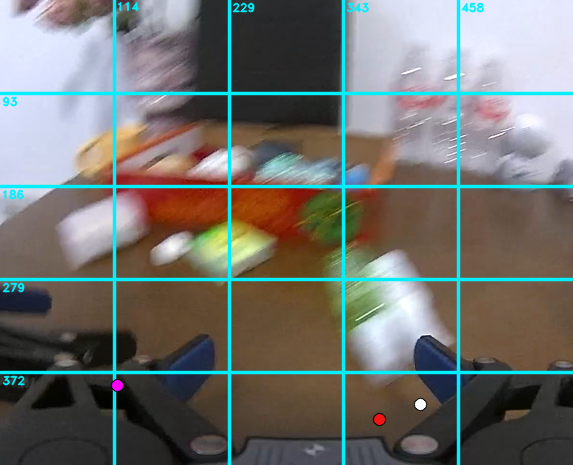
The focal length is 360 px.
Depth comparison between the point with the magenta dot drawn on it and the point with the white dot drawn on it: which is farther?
The point with the white dot drawn on it.
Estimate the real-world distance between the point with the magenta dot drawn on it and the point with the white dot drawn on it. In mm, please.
182 mm.
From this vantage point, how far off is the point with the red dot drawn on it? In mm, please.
183 mm.
